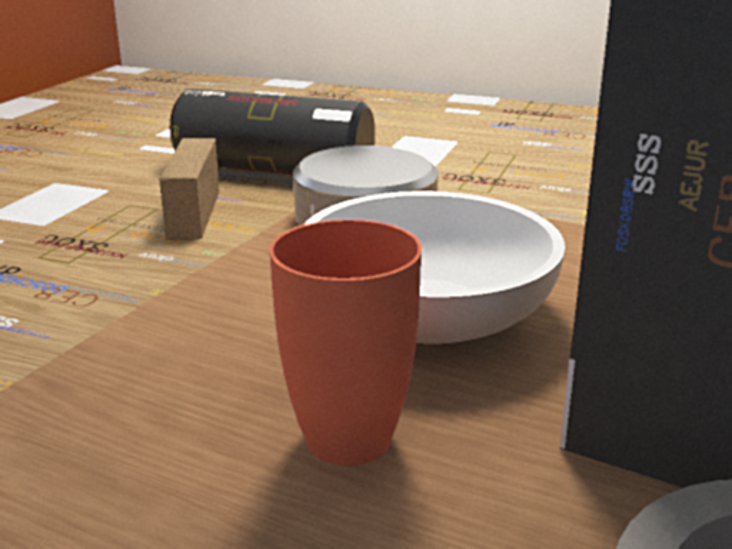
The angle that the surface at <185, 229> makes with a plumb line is 0 degrees.
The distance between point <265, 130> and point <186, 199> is 10.0 cm.
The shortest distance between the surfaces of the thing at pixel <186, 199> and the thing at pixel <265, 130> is 2.2 cm.
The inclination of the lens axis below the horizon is 25 degrees.
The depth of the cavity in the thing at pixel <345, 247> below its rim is 7.4 cm.
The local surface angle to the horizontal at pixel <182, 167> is 0 degrees.
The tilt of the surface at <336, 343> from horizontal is 87 degrees.
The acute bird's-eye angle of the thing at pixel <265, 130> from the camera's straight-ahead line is 73 degrees.
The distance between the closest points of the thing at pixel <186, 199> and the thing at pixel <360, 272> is 19.1 cm.
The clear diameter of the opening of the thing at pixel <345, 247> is 4.8 cm.
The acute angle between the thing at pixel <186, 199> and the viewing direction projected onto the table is 1 degree.
